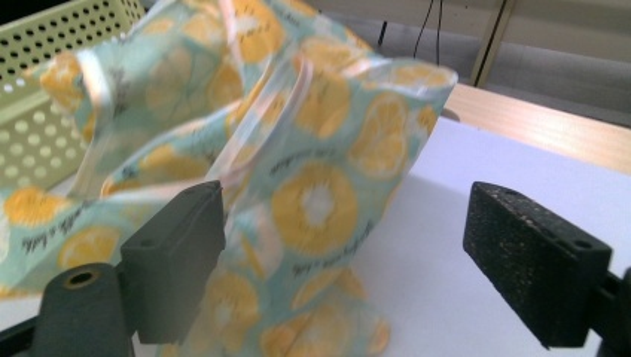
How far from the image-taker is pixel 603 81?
1.411 m

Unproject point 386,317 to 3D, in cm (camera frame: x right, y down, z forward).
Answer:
(4.6, 9.0, 20.8)

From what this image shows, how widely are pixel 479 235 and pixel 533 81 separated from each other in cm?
173.0

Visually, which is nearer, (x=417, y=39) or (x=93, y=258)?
(x=93, y=258)

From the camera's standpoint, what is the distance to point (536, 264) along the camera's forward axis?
69 millimetres

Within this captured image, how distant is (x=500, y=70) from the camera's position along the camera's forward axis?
152.9cm

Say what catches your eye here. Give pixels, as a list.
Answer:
- bag (298, 162)

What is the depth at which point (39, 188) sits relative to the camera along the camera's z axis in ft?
1.018

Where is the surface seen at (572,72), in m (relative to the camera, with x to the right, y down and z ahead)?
(1.178, -0.485, 1.470)

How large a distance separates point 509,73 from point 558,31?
347 millimetres

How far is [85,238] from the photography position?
12.7cm

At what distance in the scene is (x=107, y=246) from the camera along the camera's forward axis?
129 millimetres

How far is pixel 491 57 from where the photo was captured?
4.414ft

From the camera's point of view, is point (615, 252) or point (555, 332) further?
point (615, 252)

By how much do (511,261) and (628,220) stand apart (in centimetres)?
25.9

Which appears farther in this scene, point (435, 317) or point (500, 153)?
point (500, 153)

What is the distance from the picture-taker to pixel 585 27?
111.8cm
